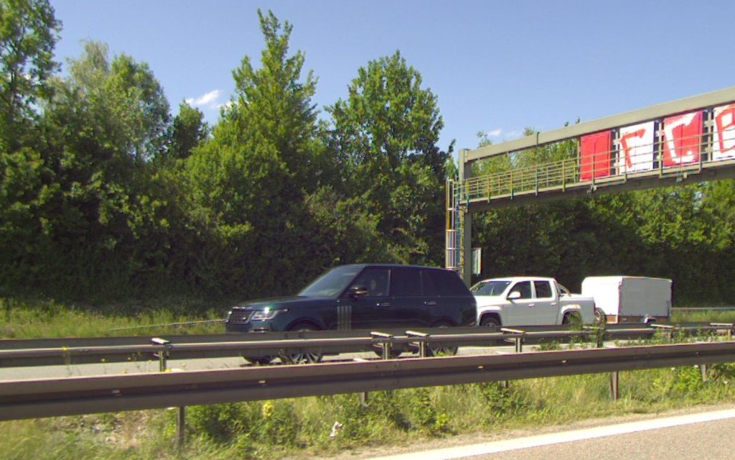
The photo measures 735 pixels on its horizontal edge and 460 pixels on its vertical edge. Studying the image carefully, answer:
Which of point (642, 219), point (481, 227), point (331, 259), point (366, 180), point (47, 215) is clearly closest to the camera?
point (47, 215)

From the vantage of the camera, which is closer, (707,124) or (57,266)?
(707,124)

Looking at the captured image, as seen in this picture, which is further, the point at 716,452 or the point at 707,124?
the point at 707,124

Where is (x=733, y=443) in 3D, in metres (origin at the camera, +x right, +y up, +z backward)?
(3.39, -1.90, -6.56)

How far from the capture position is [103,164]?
29.5m

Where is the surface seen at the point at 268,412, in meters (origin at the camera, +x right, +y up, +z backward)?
(-1.03, -1.80, -7.14)

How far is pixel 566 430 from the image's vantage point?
22.8 ft

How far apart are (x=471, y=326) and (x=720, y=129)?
18091mm

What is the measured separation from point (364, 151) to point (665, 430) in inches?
1310

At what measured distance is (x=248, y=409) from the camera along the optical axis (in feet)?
23.4

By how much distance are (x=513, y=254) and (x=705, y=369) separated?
1151 inches

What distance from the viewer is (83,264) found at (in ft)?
93.3

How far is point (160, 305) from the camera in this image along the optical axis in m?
28.5

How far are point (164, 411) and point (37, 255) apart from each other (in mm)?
23666

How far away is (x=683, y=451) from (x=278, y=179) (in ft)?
91.7

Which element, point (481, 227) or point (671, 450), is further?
point (481, 227)

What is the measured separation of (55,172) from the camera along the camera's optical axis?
27.6m

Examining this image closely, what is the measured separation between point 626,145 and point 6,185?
23923mm

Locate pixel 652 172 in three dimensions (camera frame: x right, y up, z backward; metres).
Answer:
(10.68, 2.04, -27.35)

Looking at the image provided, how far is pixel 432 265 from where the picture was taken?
3603cm

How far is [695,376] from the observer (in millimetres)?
10065

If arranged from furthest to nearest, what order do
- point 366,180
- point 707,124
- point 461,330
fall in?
point 366,180 > point 707,124 > point 461,330

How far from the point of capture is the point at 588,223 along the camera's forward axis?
141 ft
